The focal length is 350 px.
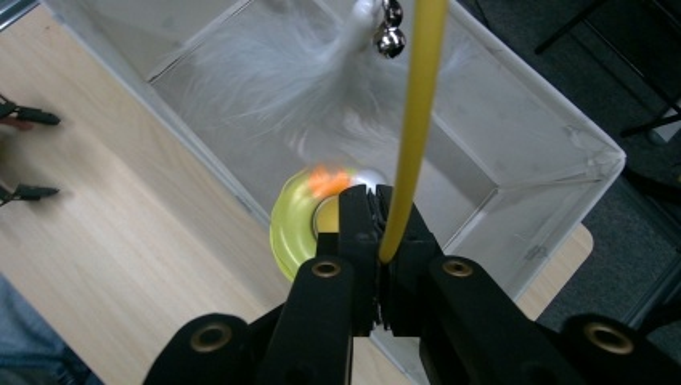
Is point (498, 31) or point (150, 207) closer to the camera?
point (150, 207)

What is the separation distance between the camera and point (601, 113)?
137.5 cm

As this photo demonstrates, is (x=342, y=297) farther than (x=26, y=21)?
No

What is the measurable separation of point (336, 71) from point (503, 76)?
0.231 m

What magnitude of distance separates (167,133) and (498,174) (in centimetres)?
45.9

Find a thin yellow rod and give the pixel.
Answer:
(413,121)

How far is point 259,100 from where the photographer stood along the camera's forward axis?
1.594ft

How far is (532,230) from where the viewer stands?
13.74 inches

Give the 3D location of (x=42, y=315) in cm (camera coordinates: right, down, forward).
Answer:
(-36.9, 15.3, 43.0)

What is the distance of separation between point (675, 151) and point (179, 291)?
5.977ft

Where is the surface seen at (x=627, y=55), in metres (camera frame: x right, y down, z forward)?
(1.174, -0.560, 1.416)

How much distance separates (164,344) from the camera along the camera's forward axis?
1.436 feet

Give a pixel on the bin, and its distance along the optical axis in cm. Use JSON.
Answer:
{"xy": [553, 121], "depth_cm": 35.1}

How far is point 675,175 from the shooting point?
4.477ft

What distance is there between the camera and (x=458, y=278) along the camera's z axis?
0.230 feet

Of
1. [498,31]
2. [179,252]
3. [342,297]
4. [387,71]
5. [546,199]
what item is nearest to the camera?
[342,297]

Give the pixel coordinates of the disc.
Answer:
(293, 225)

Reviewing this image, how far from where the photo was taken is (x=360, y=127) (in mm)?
493

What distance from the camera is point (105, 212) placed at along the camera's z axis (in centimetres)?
45.4

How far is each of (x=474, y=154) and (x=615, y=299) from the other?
1238mm
